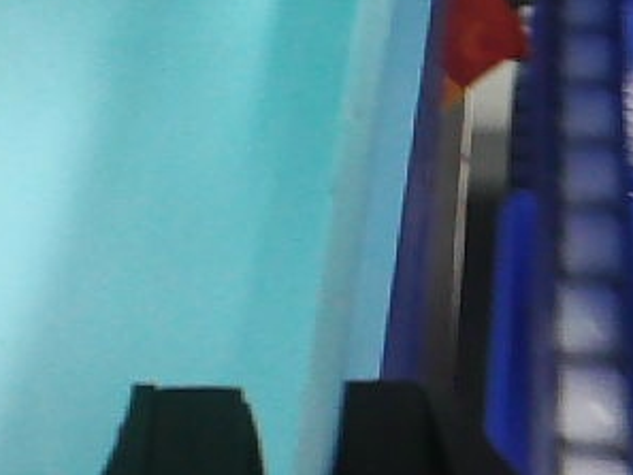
checking depth order, point <480, 429> or point <591, 15> nearer the camera? Reply in plain English. Point <480, 429> is nearer the lens.
Is point <444, 441> farther from the camera than point <593, 410>, or is it the other way around? Reply in plain English. I'd go with point <593, 410>.
How far is point <444, 441> located from point <339, 329>? Reply in plain English. Close to 26 mm.
farther from camera: point <339, 329> than point <60, 461>? Write 1 for yes and 0 for no. 0
What's the range from the camera to point <103, 20>? Reply in plain English. About 230 mm.
